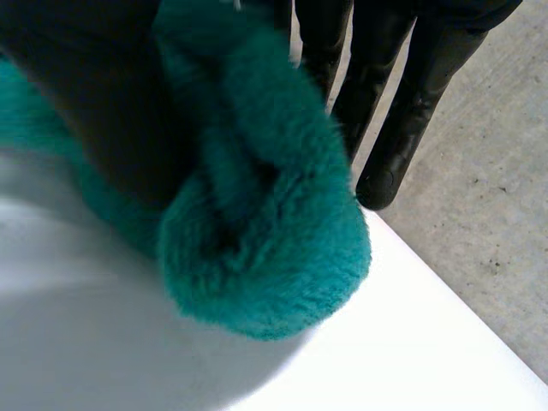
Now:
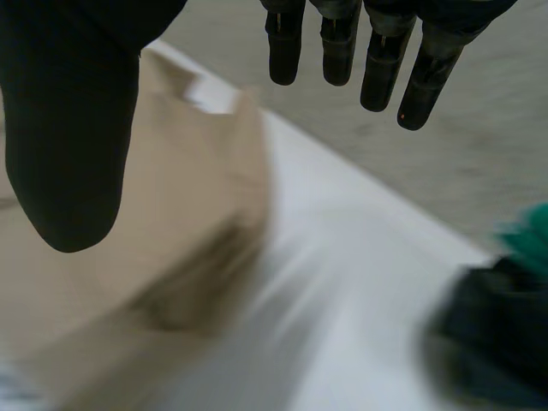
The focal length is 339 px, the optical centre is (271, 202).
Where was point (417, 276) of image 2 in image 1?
out of view
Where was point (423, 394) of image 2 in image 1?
out of view
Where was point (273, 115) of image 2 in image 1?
[394, 219]
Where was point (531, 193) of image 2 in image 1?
out of view
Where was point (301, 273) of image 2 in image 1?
out of view
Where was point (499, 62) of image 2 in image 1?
out of view
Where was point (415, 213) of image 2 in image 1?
out of view
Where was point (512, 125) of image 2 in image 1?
out of view
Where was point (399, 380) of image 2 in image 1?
out of view
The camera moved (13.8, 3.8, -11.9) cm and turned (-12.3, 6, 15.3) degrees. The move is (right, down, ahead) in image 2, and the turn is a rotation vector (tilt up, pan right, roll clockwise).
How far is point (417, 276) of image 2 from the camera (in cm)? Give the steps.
In image 1: out of view, so can't triangulate
Estimated depth ≈ 43.8 cm
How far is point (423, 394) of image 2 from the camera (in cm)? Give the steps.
In image 1: out of view, so can't triangulate
Estimated depth ≈ 26.2 cm
